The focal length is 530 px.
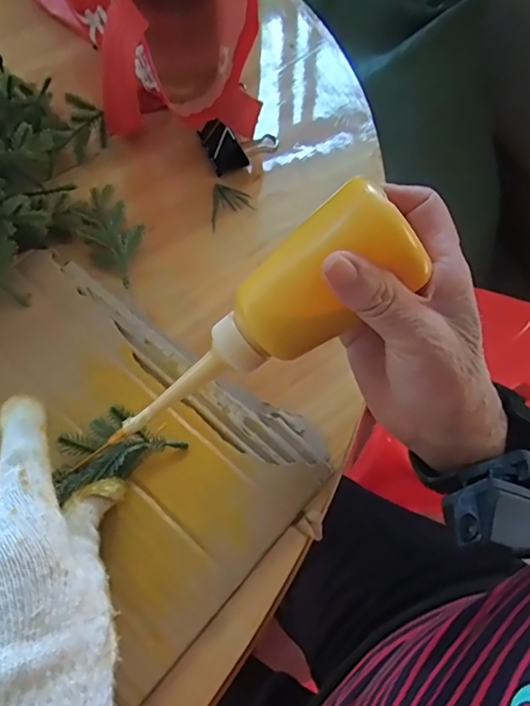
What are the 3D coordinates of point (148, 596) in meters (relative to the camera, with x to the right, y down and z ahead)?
(-0.059, 0.124, 0.270)

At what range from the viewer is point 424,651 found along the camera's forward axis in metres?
0.295

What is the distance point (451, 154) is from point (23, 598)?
995mm

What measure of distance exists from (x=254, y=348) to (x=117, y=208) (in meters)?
0.197

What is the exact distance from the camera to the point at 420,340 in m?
0.224

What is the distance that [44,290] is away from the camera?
1.152 feet

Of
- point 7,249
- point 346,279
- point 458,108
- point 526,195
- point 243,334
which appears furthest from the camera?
point 526,195

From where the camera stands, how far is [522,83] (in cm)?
84.0

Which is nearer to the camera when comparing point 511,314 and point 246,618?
point 246,618

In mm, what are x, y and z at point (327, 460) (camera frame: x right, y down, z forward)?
(36, 63, 309)

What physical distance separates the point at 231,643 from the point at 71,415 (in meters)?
0.153

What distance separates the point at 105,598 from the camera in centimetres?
23.7

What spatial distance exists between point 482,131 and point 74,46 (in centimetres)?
75.1

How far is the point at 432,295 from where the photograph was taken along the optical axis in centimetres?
23.7

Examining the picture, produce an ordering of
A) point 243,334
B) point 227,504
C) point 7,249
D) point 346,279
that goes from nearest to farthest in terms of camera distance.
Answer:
point 346,279, point 243,334, point 227,504, point 7,249

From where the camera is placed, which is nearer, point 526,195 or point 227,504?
point 227,504

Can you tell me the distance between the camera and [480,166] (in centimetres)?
101.9

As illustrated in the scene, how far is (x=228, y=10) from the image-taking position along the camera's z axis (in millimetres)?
420

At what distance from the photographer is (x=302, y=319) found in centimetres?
23.5

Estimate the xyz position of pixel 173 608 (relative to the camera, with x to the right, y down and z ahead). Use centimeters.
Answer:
(-4.6, 12.9, 26.7)

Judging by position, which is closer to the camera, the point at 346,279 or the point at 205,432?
the point at 346,279

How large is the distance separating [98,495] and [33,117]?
0.307 meters

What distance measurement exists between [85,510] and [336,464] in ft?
0.454
